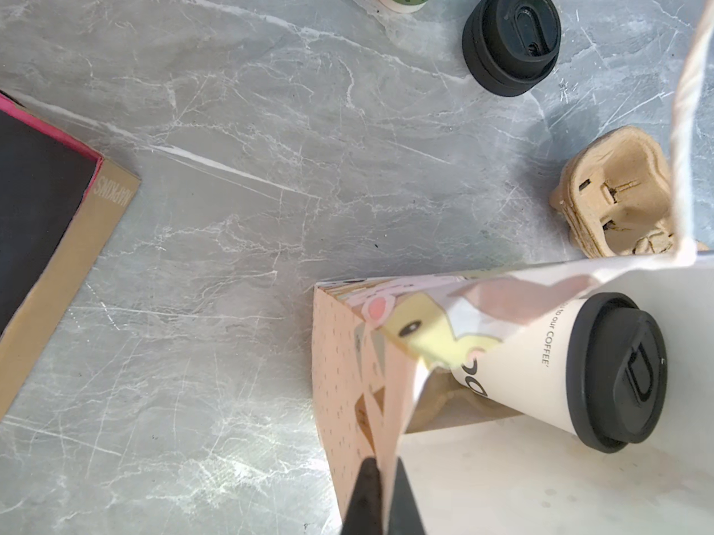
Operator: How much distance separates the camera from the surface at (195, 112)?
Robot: approximately 318 millimeters
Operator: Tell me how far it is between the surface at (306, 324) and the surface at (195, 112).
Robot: approximately 184 millimeters
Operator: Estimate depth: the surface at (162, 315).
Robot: approximately 310 millimeters
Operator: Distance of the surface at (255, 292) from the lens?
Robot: approximately 322 millimeters
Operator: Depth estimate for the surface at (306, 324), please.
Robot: approximately 328 millimeters
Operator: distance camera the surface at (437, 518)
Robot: approximately 201 millimeters
